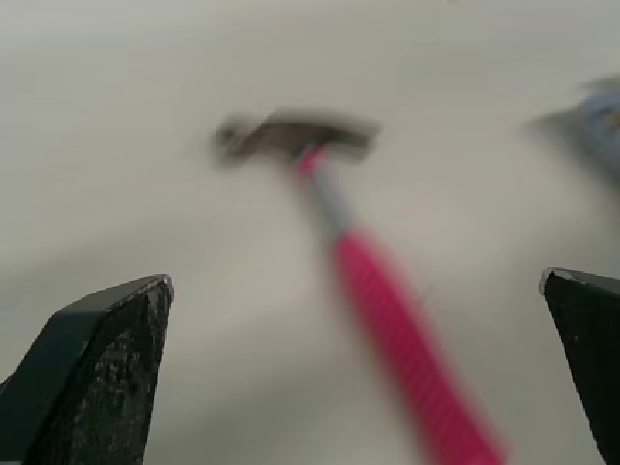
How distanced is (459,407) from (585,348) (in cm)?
8.4

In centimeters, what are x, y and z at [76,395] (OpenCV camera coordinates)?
(-2.7, 1.9, 6.3)

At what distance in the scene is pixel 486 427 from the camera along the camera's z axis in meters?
0.176

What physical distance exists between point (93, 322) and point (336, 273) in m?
0.147

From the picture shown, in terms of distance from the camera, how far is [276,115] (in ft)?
0.898

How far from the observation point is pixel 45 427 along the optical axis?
57 millimetres

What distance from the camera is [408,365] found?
7.07 inches

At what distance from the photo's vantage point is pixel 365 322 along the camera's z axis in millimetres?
192

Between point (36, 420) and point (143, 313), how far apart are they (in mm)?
32

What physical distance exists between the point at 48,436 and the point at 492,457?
0.132m

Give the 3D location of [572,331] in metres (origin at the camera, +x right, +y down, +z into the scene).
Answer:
(0.045, 0.017, 0.095)

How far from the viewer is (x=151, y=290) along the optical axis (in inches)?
3.76

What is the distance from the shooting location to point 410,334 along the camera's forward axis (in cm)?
18.6

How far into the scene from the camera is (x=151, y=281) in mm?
98

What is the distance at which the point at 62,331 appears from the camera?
0.070 meters

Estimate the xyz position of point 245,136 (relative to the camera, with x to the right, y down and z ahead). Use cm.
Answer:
(-2.9, -4.3, 25.0)
